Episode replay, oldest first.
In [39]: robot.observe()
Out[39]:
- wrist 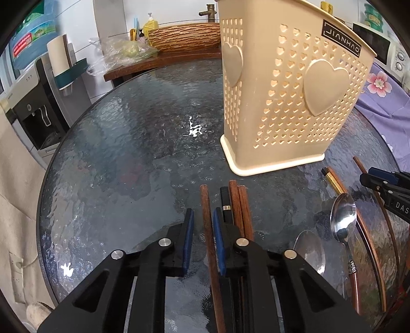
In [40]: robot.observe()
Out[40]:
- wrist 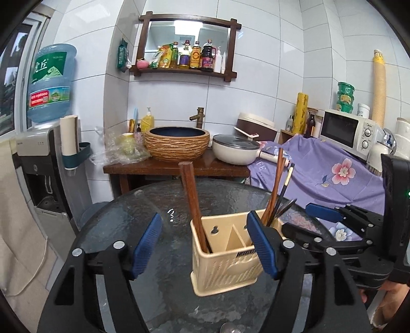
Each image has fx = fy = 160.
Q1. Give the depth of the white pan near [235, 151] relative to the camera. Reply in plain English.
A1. Looks like 80.4 cm.

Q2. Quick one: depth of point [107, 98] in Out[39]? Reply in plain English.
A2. Around 30.6 cm.

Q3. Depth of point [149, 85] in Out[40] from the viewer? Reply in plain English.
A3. 97.5 cm.

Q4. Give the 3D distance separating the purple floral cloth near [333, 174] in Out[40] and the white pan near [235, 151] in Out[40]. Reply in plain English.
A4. Around 61.2 cm, point to point.

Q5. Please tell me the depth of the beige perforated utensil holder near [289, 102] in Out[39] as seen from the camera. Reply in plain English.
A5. 9.1 cm or so.

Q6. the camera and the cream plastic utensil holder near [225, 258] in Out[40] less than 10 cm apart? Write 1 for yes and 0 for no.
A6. 0

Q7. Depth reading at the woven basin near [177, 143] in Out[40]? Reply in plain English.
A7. It's about 75.4 cm away.

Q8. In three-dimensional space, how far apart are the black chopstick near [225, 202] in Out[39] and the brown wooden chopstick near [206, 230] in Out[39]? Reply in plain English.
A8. That's roughly 2.9 cm.

